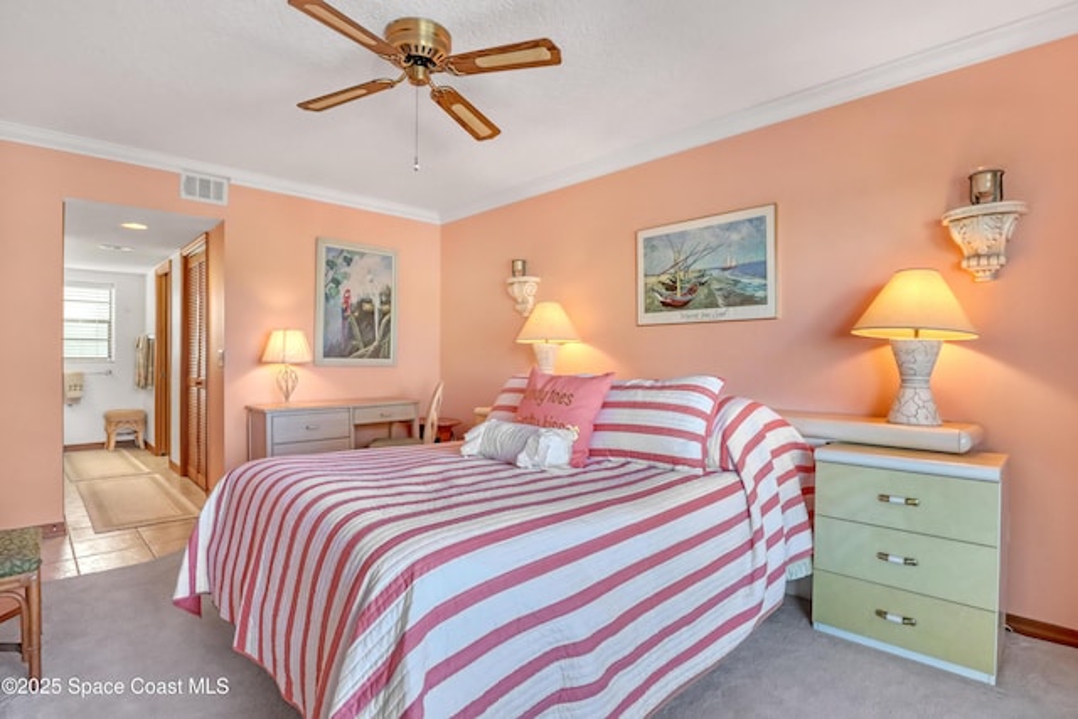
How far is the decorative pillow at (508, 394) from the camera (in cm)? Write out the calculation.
Edge pixels: (517, 374), (501, 420)
Physical span ≈ 26.7 cm
Span in the image = sqrt((517 - 501)^2 + (420 - 374)^2) = 49 px
Focal length ≈ 540 px
Depth = focal length * physical span / span in the image = 540 * 26.7 / 49 = 294.2 cm
